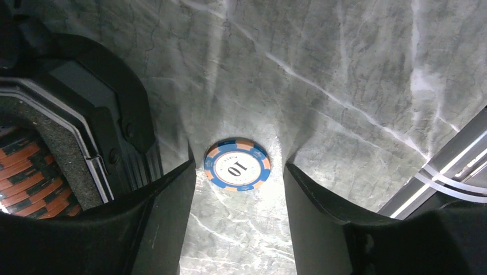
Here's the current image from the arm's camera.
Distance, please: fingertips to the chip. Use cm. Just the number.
0.3
